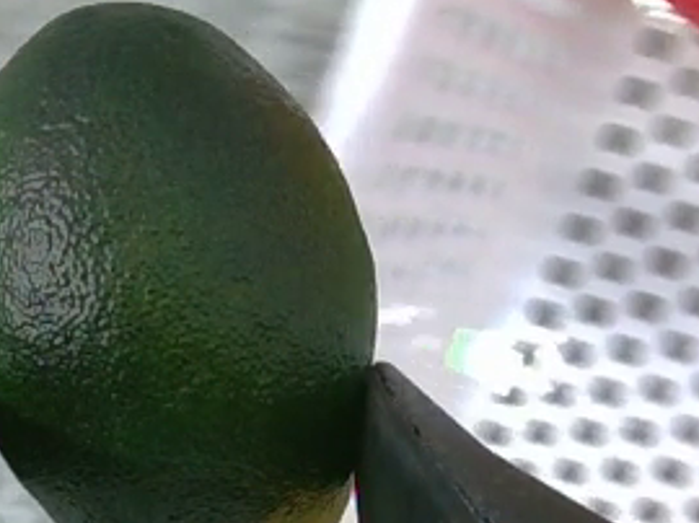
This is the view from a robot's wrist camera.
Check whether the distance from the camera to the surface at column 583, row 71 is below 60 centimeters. Yes.
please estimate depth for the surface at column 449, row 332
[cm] 27.3
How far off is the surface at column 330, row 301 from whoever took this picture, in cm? 12.5
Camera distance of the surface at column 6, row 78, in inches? 4.9
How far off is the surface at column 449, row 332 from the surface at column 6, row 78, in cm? 17.0
